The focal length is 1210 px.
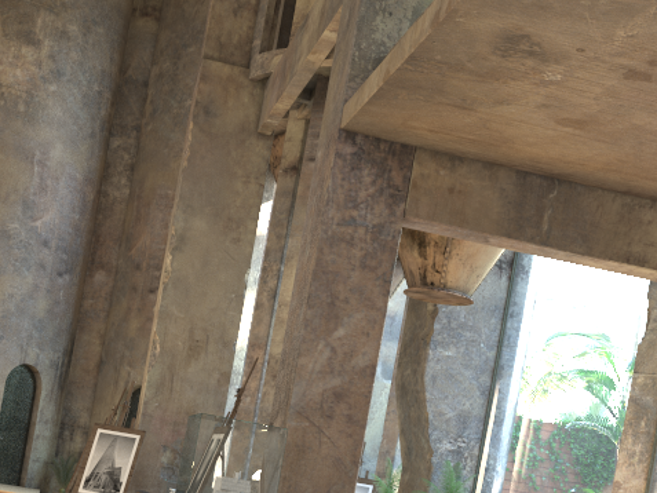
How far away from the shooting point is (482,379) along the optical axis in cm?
1614

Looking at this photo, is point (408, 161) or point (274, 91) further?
point (274, 91)

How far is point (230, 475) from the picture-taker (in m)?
53.9

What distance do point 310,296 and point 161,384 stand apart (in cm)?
698

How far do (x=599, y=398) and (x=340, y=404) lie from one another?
25089mm

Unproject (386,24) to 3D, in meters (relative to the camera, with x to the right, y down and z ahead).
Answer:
(0.42, -1.61, 9.61)

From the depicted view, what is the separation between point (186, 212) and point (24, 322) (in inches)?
290

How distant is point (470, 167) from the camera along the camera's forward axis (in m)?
9.58

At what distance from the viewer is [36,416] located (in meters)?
22.5

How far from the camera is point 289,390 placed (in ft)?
29.7

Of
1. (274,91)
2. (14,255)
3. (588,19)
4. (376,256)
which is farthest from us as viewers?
(14,255)

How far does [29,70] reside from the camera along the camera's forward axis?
2261 cm

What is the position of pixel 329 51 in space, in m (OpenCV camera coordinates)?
(0.00, -1.97, 13.26)

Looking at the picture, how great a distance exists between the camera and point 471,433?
16001mm

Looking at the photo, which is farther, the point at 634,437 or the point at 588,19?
the point at 634,437

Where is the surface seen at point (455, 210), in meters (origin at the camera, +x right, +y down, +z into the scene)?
(0.95, -0.26, 9.50)

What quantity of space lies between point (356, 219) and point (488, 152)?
1.08 m

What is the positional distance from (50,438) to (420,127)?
620 inches

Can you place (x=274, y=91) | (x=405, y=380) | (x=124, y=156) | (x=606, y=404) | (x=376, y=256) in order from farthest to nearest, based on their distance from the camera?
1. (x=606, y=404)
2. (x=124, y=156)
3. (x=405, y=380)
4. (x=274, y=91)
5. (x=376, y=256)

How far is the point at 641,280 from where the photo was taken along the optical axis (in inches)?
807

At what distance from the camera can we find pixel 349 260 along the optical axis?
9.26m

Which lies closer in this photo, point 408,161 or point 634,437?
point 408,161

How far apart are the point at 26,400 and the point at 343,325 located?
48.1 feet
